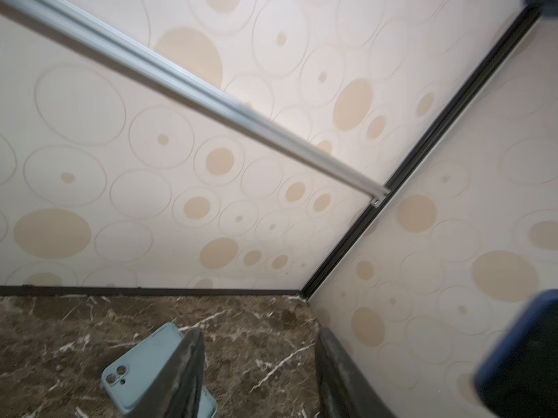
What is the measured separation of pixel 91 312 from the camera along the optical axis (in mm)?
404

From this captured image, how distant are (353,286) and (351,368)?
789 mm

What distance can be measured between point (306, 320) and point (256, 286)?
0.183m

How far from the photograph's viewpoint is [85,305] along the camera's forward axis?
409mm

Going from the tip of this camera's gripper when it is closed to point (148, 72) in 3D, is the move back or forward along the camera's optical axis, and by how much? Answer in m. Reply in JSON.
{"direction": "forward", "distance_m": 0.203}

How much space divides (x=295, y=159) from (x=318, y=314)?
0.581 meters

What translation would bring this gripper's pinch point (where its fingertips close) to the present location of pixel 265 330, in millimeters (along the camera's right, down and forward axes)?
(-28, 250, 529)

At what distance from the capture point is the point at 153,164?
39.8 centimetres

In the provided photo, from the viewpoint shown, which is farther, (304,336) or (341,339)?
(341,339)

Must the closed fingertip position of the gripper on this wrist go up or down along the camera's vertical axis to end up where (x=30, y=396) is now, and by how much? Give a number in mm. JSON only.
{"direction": "down", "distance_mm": 187}

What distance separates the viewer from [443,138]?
70.7cm

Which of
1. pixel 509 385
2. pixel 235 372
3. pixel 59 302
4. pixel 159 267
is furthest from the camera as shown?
pixel 159 267

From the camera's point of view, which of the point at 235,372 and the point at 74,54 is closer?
the point at 74,54

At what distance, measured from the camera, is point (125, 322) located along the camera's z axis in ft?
1.404

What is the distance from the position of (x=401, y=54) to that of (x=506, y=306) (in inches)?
21.97

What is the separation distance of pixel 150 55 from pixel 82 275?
417 millimetres

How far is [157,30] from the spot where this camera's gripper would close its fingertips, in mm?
378

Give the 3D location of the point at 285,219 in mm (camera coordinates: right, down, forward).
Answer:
(15, 28, 649)

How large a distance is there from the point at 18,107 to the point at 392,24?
0.617 metres

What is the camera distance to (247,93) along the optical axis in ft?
1.333

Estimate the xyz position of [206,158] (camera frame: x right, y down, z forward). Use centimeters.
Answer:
(-14.1, -9.0, 44.0)

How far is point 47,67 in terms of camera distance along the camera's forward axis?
10.53 inches

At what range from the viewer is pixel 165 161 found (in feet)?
1.330

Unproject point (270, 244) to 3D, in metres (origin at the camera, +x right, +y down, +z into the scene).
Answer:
(-0.027, 0.097, 0.679)

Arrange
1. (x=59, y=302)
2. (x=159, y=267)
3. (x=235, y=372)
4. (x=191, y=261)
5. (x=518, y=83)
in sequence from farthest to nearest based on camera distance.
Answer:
(x=518, y=83)
(x=191, y=261)
(x=159, y=267)
(x=235, y=372)
(x=59, y=302)

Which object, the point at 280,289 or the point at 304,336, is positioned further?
the point at 280,289

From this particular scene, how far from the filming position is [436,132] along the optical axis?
700 millimetres
